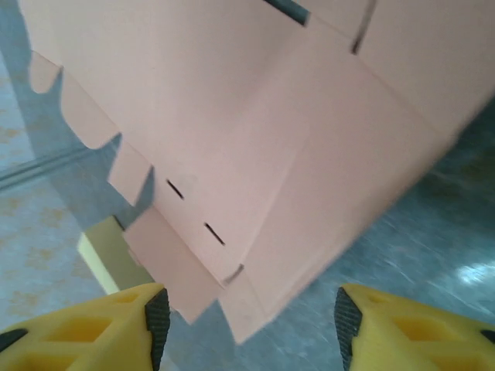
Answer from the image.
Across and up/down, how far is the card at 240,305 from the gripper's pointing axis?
The gripper should go 8 mm to the left and 110 mm down.
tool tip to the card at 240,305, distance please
145 mm from the fingertips.
